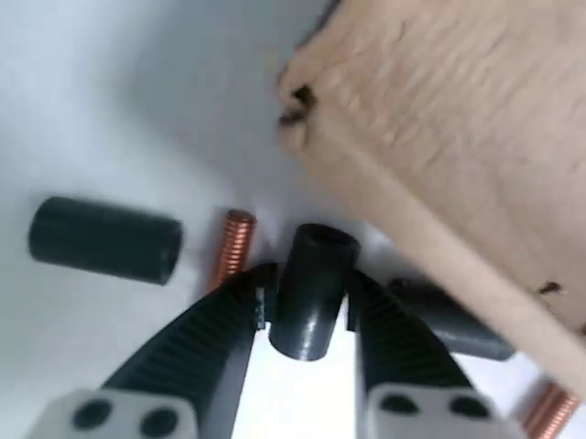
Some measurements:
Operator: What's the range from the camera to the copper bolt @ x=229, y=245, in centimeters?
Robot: It's 10.6 centimeters away.
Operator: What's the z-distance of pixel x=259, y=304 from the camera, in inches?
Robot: 4.3 inches.
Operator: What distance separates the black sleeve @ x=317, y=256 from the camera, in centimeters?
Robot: I'd say 10.3 centimeters.
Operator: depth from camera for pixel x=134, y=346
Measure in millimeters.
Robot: Somewhere near 117 millimeters.
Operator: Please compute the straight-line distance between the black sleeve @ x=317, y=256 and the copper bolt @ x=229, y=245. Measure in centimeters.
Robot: That's roughly 2.3 centimeters.
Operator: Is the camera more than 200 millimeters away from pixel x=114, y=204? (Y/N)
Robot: N
